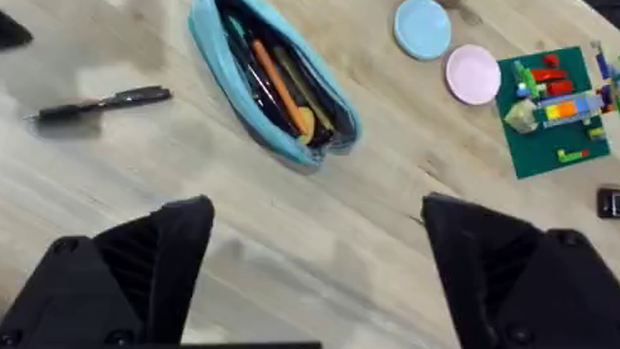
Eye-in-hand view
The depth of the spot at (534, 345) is 4.2 inches.
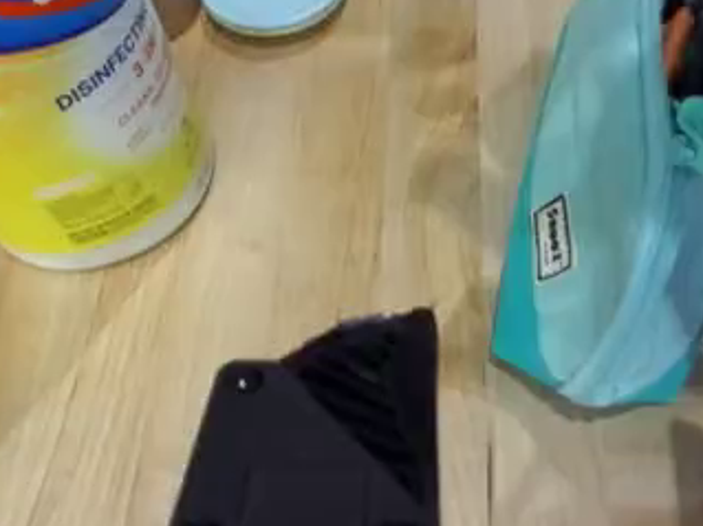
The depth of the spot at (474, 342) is 13.0 inches.
